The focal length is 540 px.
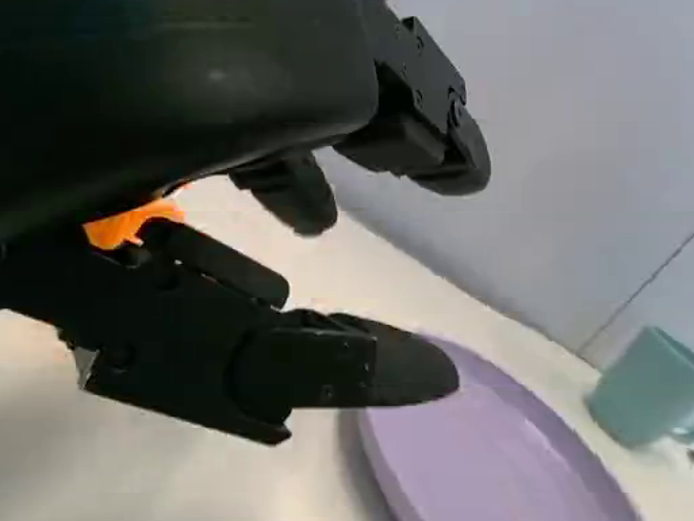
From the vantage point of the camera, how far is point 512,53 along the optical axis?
48.9 centimetres

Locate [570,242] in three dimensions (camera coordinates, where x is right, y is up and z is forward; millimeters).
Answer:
(238, 19, 554)

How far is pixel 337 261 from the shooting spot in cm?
44.6

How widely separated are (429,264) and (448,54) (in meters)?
0.222

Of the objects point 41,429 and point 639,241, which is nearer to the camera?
point 41,429

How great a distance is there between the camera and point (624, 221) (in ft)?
1.750

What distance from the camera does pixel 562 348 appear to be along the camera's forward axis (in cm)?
59.9

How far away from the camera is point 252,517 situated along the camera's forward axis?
205mm

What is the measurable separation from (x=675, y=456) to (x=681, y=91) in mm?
368

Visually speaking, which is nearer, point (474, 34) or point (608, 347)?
point (474, 34)

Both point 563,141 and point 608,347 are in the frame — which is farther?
point 608,347

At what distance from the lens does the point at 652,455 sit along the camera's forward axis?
1.606ft

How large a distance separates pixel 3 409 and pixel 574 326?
1.816ft

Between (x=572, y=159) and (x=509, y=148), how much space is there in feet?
0.212

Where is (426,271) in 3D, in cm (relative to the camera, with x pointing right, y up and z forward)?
(8.4, -1.1, 55.5)

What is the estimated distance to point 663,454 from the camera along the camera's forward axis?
1.674ft

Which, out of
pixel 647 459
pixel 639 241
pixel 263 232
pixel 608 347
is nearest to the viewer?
pixel 263 232

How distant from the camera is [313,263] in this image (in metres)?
0.417

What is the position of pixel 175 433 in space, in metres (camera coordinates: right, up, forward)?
(-0.068, -0.069, 0.218)

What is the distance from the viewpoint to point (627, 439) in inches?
18.22

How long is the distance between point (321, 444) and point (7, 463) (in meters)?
0.130

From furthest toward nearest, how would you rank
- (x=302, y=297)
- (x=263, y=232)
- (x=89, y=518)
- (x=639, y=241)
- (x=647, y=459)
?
(x=639, y=241)
(x=647, y=459)
(x=263, y=232)
(x=302, y=297)
(x=89, y=518)

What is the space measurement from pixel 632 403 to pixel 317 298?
30.4 centimetres
